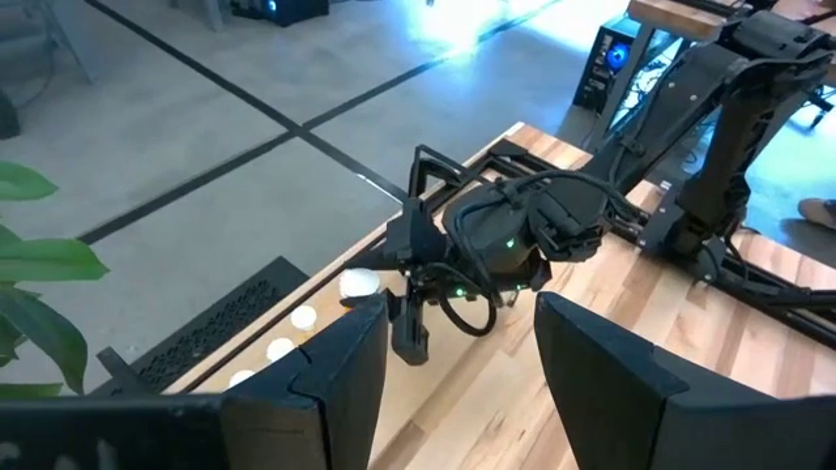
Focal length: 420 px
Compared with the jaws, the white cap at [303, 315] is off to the left.
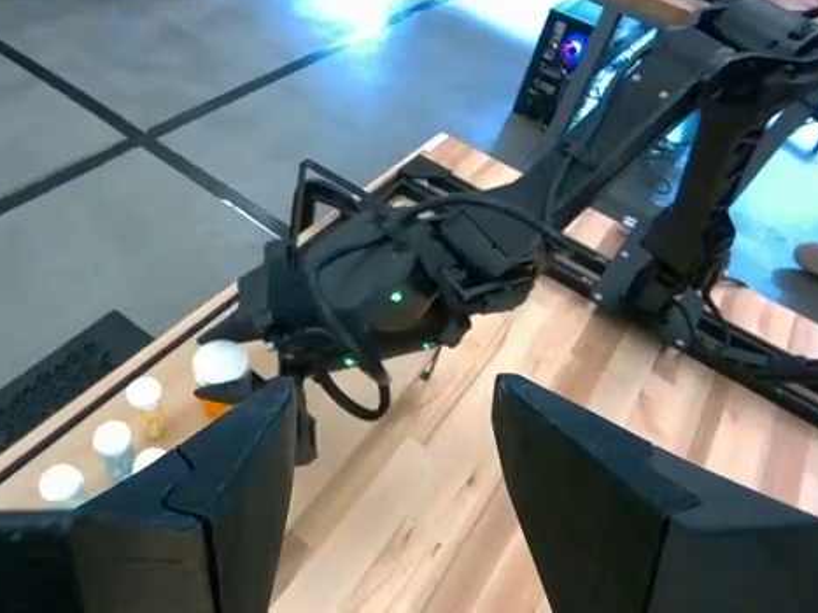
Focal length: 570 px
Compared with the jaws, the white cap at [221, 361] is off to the left.
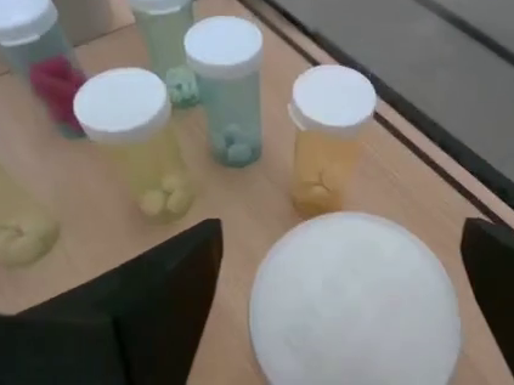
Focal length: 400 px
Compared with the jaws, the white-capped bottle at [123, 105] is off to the left.
